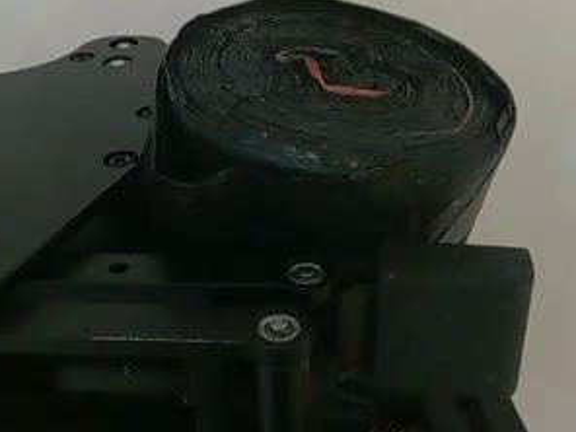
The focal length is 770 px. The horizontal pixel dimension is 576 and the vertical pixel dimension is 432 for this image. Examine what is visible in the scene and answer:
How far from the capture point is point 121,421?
0.355ft

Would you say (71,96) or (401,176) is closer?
(401,176)

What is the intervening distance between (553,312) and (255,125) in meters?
0.168

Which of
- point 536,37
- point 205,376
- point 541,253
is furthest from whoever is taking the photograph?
point 541,253

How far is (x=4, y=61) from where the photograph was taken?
355 mm

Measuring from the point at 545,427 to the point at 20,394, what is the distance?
0.203 metres

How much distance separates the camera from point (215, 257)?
0.371 feet

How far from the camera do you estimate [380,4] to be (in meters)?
0.227

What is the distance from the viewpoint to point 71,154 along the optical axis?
4.48 inches

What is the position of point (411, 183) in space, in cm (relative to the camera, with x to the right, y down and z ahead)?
(1.6, -0.5, 10.4)

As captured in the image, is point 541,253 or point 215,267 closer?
point 215,267

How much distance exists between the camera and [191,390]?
10.3 cm

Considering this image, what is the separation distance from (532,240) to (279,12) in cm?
13.2

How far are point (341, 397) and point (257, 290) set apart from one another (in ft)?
0.086

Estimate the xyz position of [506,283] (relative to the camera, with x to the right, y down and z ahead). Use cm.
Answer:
(2.9, 0.9, 10.6)

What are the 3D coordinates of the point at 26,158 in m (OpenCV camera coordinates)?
(-0.040, -0.009, 0.114)

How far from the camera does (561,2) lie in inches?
7.83

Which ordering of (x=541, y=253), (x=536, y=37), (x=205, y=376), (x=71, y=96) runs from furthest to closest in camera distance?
(x=541, y=253) > (x=536, y=37) > (x=71, y=96) > (x=205, y=376)

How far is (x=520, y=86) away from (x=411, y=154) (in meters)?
0.128

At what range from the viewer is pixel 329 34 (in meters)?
0.131

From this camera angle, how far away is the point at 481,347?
0.112 metres

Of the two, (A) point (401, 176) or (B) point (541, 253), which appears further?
(B) point (541, 253)

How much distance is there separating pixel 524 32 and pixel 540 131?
2.9 cm
